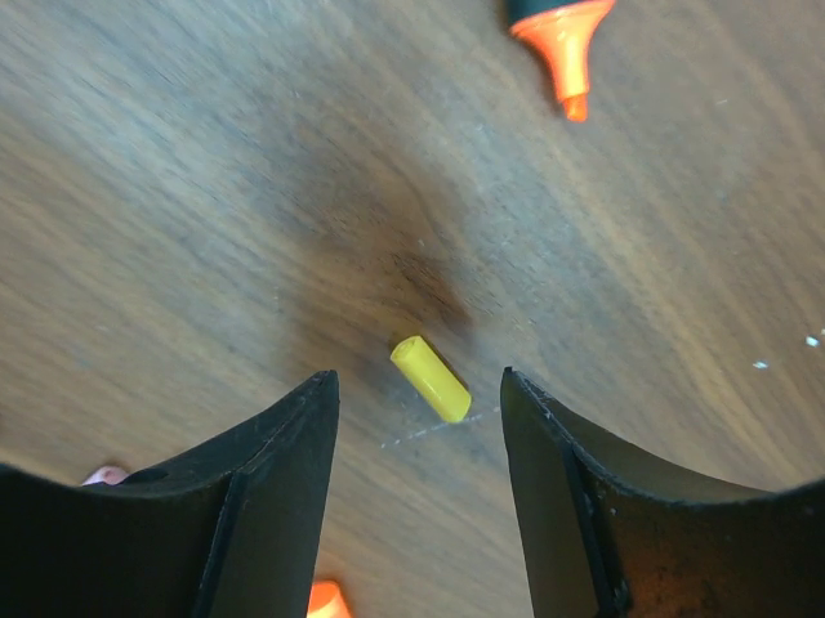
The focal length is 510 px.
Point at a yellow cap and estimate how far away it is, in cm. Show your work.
Pixel: (414, 357)
Endpoints: (402, 343), (464, 417)
Span in pixels = √((464 - 402)² + (417 - 343)²) = 97 px
Actual span ≈ 3.3 cm
Distance = focal length × actual span / span in pixels = 510 × 3.3 / 97 = 17.4 cm
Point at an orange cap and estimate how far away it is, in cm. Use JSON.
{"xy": [560, 32], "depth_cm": 12.7}
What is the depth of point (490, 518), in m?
0.199
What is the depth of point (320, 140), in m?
0.145
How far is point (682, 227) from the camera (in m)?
0.165
